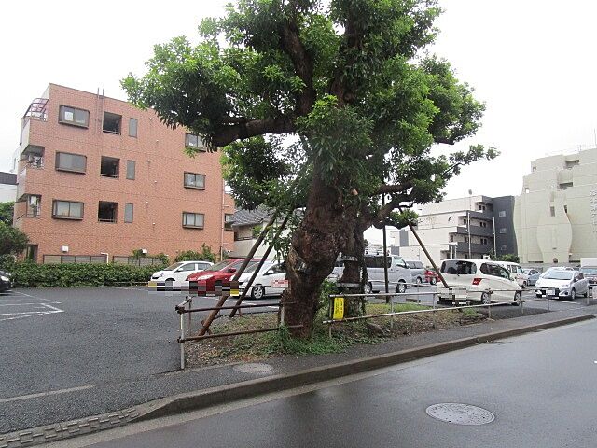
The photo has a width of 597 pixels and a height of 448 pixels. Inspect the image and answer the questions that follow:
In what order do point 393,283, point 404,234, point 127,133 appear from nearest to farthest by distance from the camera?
1. point 393,283
2. point 127,133
3. point 404,234

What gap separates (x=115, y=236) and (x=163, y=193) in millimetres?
4531

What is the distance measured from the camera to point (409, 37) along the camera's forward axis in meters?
8.15

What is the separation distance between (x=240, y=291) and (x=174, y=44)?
5.37 m

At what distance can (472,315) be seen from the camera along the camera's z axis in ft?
42.3

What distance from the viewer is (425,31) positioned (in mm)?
8469

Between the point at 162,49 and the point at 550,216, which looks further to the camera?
the point at 550,216

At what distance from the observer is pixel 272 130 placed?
26.1ft

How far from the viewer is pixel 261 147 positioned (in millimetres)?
9719

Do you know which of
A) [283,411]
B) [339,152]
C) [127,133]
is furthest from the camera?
[127,133]

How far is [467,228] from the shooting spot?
66.8 meters

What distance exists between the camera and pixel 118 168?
28.6m

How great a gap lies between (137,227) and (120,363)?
23.9 meters

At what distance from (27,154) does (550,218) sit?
202ft

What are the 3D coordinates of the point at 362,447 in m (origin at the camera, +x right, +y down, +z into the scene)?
(0.59, 2.07, 3.98)

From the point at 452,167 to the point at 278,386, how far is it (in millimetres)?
9869

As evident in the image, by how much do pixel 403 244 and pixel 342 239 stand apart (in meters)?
70.2

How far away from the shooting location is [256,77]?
732cm

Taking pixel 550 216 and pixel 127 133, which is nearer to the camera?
pixel 127 133

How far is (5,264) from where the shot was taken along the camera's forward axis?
2189cm

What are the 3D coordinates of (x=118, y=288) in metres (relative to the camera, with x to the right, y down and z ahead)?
(-9.36, 3.36, 22.30)

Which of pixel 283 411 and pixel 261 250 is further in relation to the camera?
pixel 261 250

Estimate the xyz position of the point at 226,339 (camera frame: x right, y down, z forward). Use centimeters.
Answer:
(-138, 221, 823)
